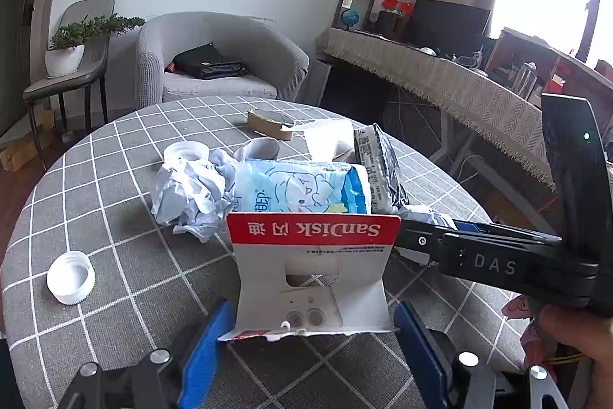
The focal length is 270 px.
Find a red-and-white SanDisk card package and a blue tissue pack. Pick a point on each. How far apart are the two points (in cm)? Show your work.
Red-and-white SanDisk card package: at (313, 267), depth ≈ 12.7 cm
Blue tissue pack: at (300, 188), depth ≈ 13.5 cm
Gap across the image ≈ 3.9 cm
Depth gap = 13.5 - 12.7 = 0.8 cm
Straight-line distance = sqrt(gap across the image^2 + depth gap^2) = sqrt(3.9^2 + 0.8^2) = 4.0 cm
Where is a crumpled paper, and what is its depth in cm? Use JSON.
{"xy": [187, 201], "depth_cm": 13.6}
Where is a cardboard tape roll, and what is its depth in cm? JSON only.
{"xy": [269, 122], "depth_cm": 27.1}
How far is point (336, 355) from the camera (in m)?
0.125
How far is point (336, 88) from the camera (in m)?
1.413
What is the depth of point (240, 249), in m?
0.119
